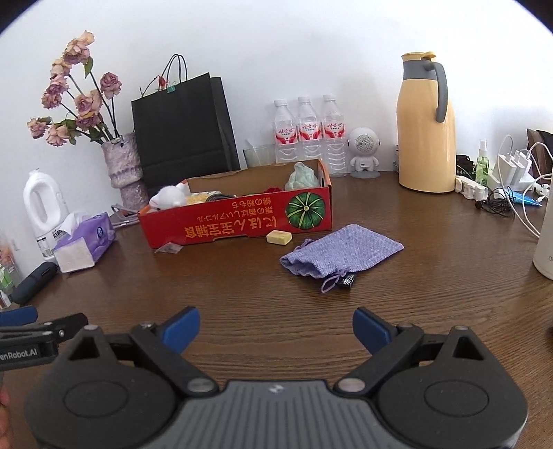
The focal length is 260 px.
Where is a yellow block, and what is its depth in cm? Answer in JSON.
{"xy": [279, 237], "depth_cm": 36.7}
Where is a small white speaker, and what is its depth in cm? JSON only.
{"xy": [363, 152], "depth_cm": 59.4}
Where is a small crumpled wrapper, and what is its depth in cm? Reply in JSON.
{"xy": [168, 248], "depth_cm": 40.9}
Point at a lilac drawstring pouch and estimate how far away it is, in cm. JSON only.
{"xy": [340, 250], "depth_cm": 31.7}
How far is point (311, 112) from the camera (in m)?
0.582
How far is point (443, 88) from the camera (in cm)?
32.6
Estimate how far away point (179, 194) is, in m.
0.389
